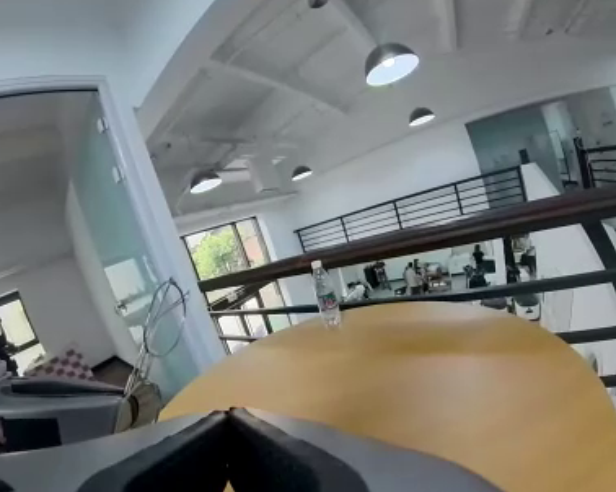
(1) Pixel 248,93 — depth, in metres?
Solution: Depth: 3.73 metres.
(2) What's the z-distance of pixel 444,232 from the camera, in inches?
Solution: Roughly 30 inches.
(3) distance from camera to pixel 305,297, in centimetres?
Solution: Maybe 576 centimetres.
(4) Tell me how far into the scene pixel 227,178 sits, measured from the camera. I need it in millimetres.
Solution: It's roughly 4039 millimetres from the lens.
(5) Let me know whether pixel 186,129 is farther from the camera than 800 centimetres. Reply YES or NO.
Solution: NO
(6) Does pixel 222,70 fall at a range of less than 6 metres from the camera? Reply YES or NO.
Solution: YES
